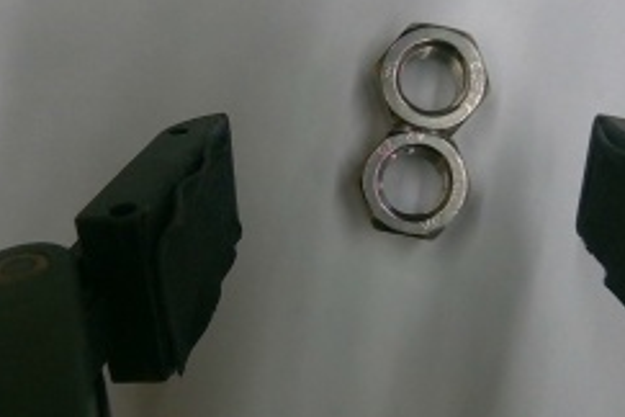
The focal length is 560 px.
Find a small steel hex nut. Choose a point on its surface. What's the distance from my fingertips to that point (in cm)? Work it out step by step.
Where the fingertips would meet: at (397, 153), depth ≈ 10.8 cm
Small steel hex nut: at (407, 142), depth ≈ 11.5 cm
Ahead = object depth - fingertip depth = 11.5 - 10.8 = 0.7 cm
Right of the fingertips ≈ 0.2 cm
Down from the fingertips ≈ -0.3 cm
Straight-line distance = √(ahead² + right² + down²) = √(0.7² + 0.2² + (-0.3)²) = 0.8 cm
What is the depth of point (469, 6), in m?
0.13
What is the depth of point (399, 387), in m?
0.12
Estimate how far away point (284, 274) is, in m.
0.12
